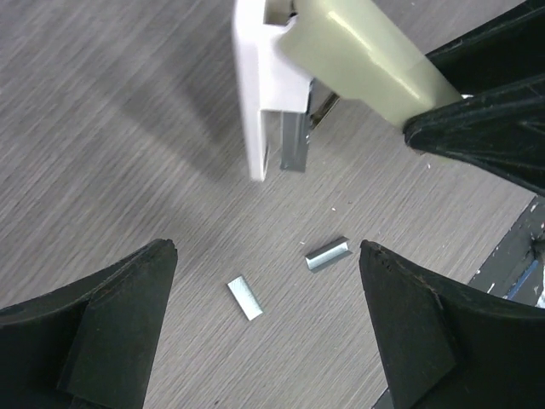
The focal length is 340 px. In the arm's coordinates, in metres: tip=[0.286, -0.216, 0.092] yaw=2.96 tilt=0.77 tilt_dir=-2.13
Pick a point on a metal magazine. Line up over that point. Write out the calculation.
Metal magazine: at (294, 141)
Where the gripper would land: (226, 214)
Gap right in the picture: about 0.017 m
Gap up in the picture: about 0.047 m
Picture right, in the arm's axes = (cos(yaw), sin(yaw)) = (cos(2.96), sin(2.96)) = (-0.984, 0.181)
Picture up, in the arm's axes = (-sin(yaw), cos(yaw)) = (-0.181, -0.984)
Move = gap right * picture right + gap up * picture up = 0.017 * (-0.984, 0.181) + 0.047 * (-0.181, -0.984) = (-0.025, -0.043) m
Target = tip + move = (0.286, -0.216) + (-0.025, -0.043) = (0.261, -0.259) m
Distance to move = sqrt((-0.025)^2 + (-0.043)^2) = 0.050 m
Lined up already (within 0.02 m)? 0.050 >= 0.02, so no
